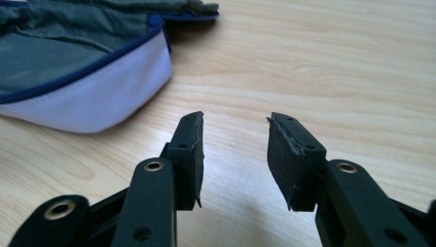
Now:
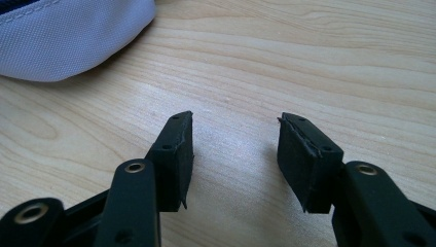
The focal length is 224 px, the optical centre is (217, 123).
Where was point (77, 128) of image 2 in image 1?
[108, 169]
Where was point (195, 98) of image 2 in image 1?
[205, 143]
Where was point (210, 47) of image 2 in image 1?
[217, 99]
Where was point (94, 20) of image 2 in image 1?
[126, 84]
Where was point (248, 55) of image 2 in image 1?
[249, 105]
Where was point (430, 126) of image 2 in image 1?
[407, 163]
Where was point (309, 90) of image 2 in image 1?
hidden
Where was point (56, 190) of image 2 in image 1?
hidden
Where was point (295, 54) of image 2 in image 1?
[288, 103]
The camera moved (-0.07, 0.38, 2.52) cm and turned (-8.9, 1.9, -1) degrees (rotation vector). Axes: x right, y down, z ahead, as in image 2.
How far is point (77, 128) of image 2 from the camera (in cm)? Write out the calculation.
Same point in image 1: (108, 169)
Lens distortion: small
Without the rotation = (108, 169) rotated by (8.9, -1.9, 1) degrees = (100, 132)
Shift in x = 100 - 77 = 23 px
Pixels from centre = 100 - 217 = -117 px
Depth = (focal length · move right - pixels from centre · move ahead) / shift = (224 · (-0.07) - (-117) · 2.52) / 23 = (-15.68 - (-294.84)) / 23 = 279.16 / 23 = 12.1 cm
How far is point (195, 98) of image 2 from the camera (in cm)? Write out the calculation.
Same point in image 1: (205, 143)
Lens distortion: small
Without the rotation = (205, 143) rotated by (8.9, -1.9, 1) degrees = (198, 108)
Shift in y = 108 - 98 = 10 px
Pixels from centre = 108 - 123 = -15 px
Depth = (focal length · move down - pixels from centre · move ahead) / shift = (224 · 0.38 - (-15) · 2.52) / 10 = (85.12 - (-37.8)) / 10 = 122.92 / 10 = 12.3 cm
